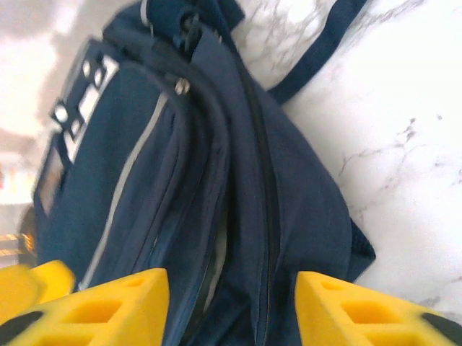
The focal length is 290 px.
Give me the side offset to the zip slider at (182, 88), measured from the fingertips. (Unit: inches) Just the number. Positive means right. -1.4
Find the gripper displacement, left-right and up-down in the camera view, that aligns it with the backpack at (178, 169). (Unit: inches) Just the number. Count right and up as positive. [-1.3, +0.1]
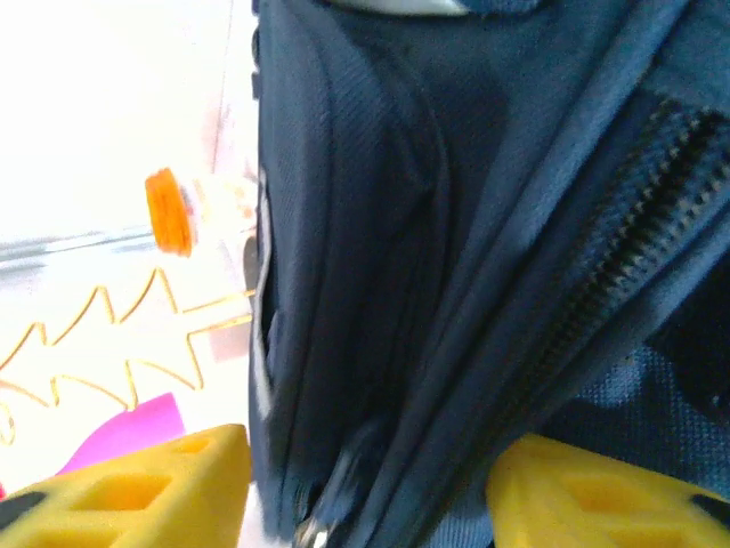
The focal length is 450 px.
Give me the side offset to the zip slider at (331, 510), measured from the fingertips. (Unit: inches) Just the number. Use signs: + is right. -0.3
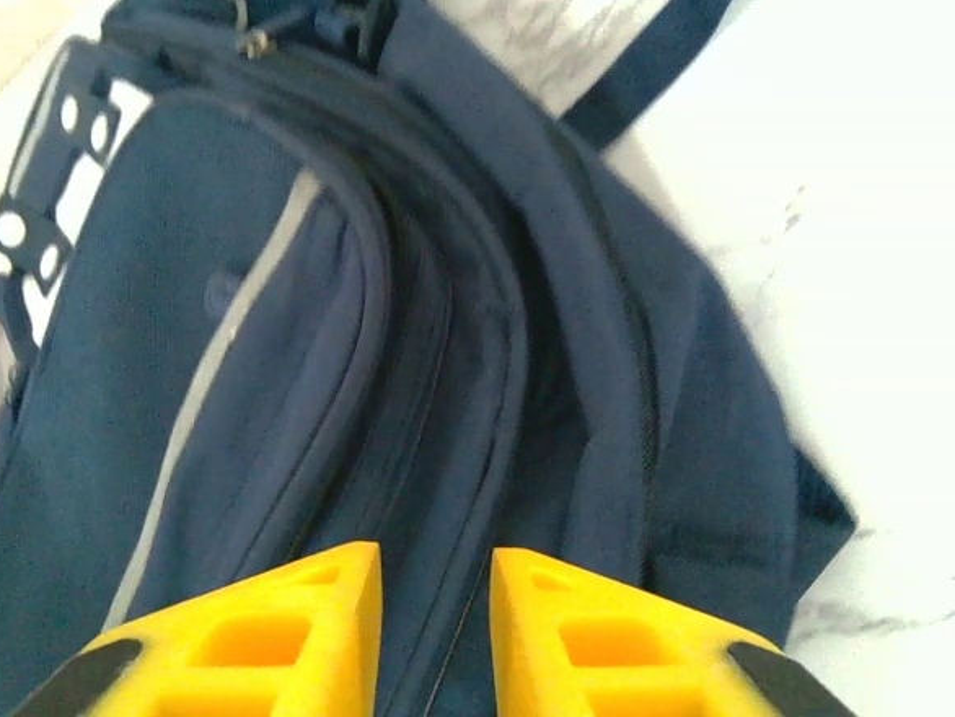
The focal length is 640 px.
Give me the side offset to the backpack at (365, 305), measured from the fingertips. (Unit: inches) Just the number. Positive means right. -0.7
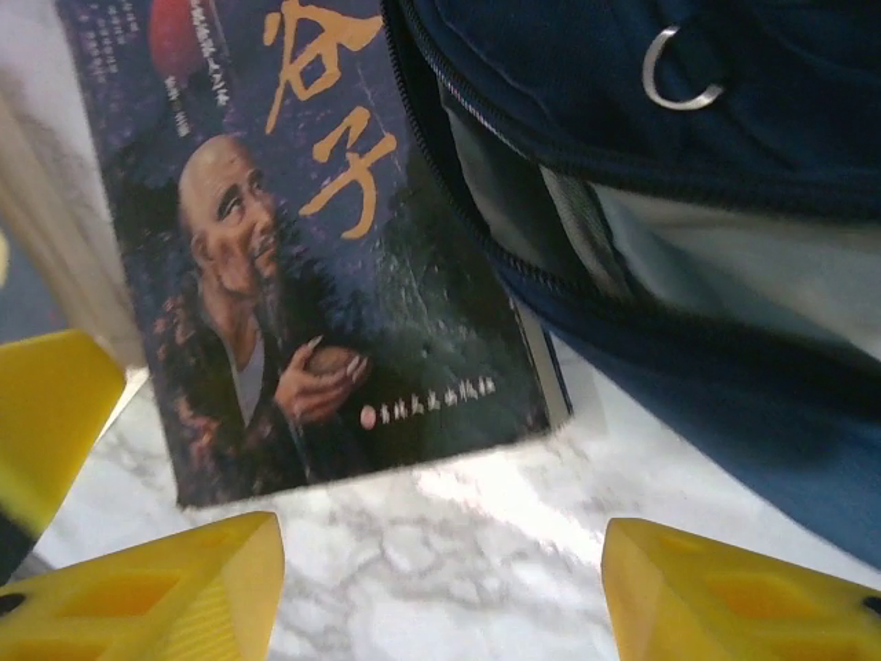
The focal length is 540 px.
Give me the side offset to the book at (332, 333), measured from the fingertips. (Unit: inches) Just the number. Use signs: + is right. -1.3
